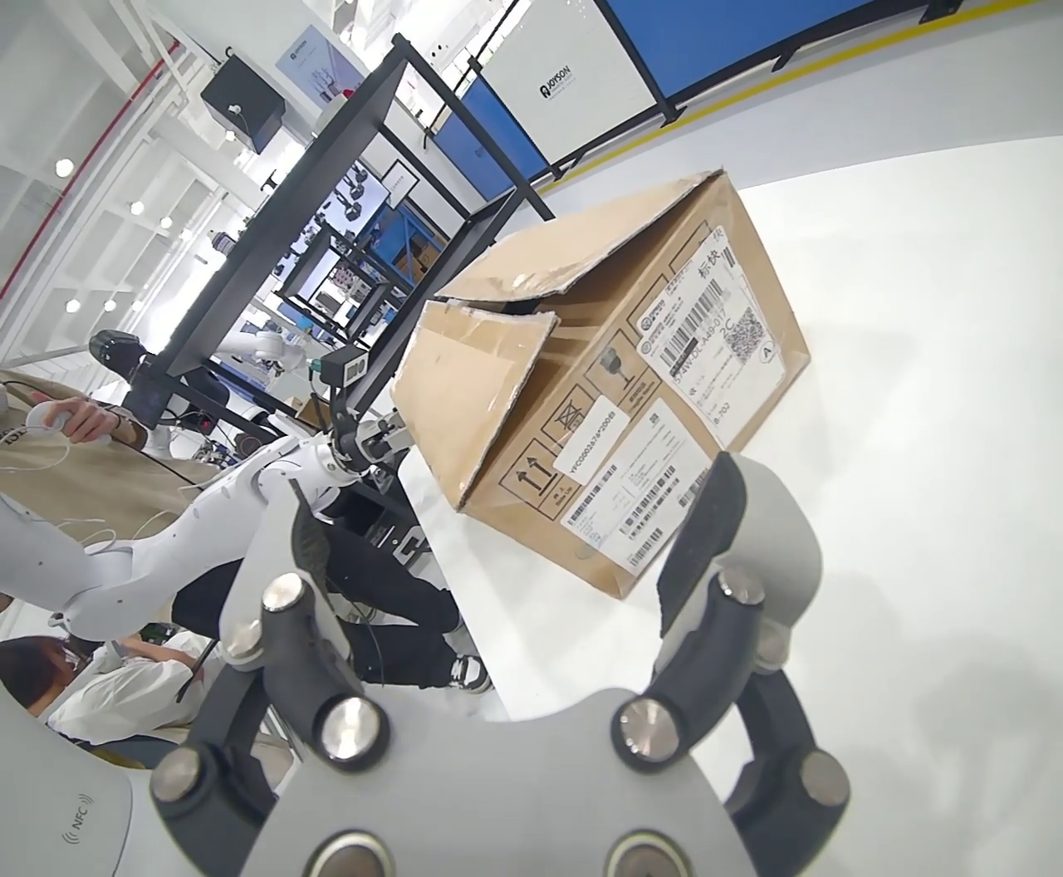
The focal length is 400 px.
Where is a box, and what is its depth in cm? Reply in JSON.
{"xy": [574, 424], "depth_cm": 22.2}
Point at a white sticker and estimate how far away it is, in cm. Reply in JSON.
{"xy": [707, 339], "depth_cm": 23.9}
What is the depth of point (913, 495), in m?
0.20
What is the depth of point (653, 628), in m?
0.27
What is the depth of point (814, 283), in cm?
31.3
